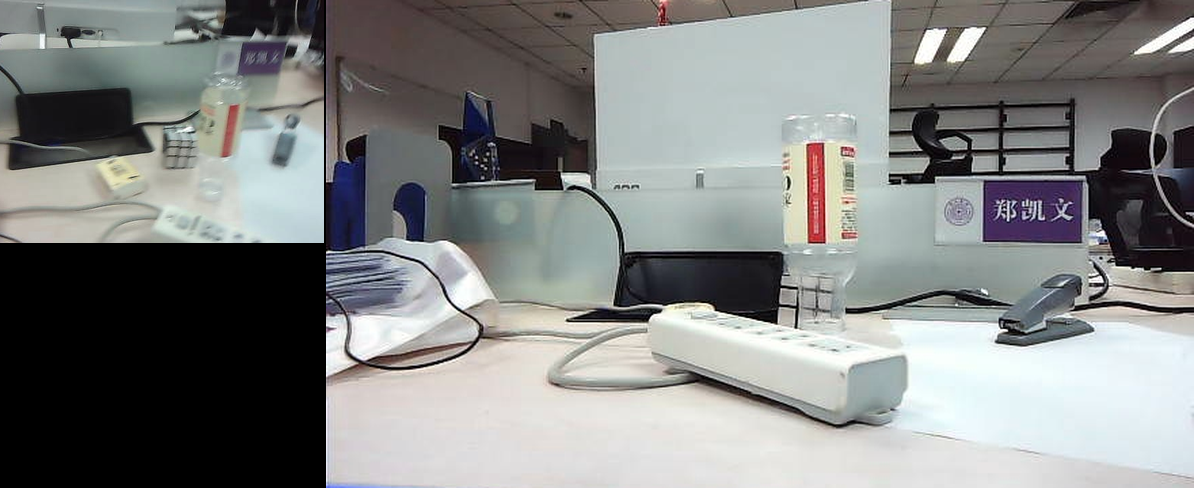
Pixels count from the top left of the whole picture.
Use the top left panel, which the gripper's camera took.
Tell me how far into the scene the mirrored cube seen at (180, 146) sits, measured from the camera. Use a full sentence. The camera sees the mirrored cube seen at (180, 146) at a depth of 60.7 cm.
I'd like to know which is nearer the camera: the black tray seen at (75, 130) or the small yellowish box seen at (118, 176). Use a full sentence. The black tray seen at (75, 130) and the small yellowish box seen at (118, 176) differ in depth, and the closer of them is the small yellowish box.
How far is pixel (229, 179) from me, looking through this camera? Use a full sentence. The range from the camera to pixel (229, 179) is 60.7 cm.
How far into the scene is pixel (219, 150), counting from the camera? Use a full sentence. Relative to the camera, pixel (219, 150) sits at a depth of 48.9 cm.
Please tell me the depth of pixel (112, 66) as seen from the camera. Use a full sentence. In this image, the depth of pixel (112, 66) is roughly 72.9 cm.
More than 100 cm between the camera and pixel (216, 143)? No.
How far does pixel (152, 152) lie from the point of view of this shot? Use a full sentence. The range from the camera to pixel (152, 152) is 67.0 cm.
